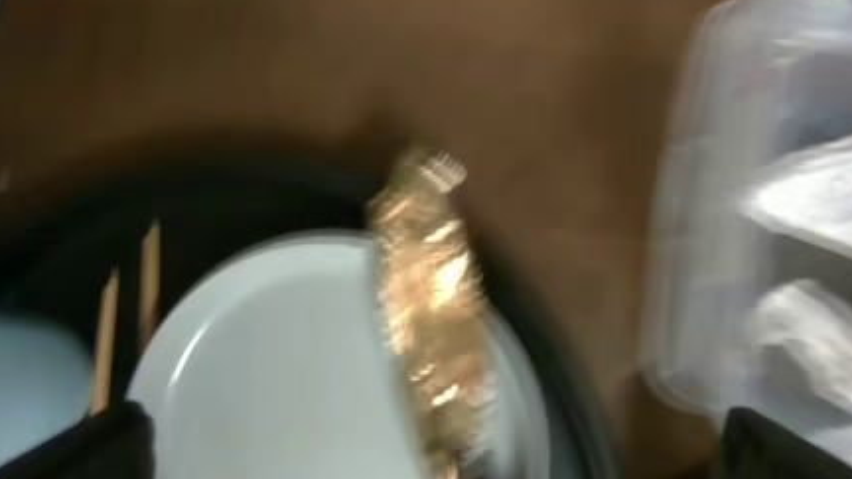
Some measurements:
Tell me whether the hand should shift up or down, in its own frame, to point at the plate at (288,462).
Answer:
down
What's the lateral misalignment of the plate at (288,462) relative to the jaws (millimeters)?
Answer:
left by 67 millimeters
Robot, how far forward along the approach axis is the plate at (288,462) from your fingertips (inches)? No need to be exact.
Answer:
6 inches
